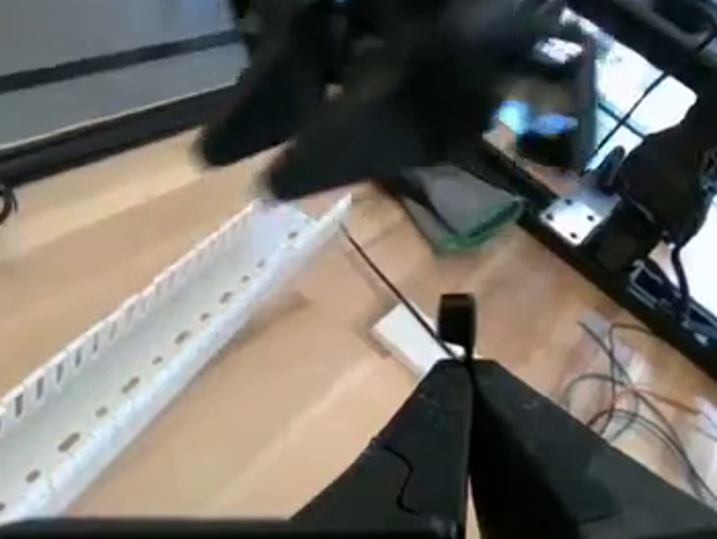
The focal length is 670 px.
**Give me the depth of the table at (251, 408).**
About 458mm

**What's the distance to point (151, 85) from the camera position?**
About 2263mm

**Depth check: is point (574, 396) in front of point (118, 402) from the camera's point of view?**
No

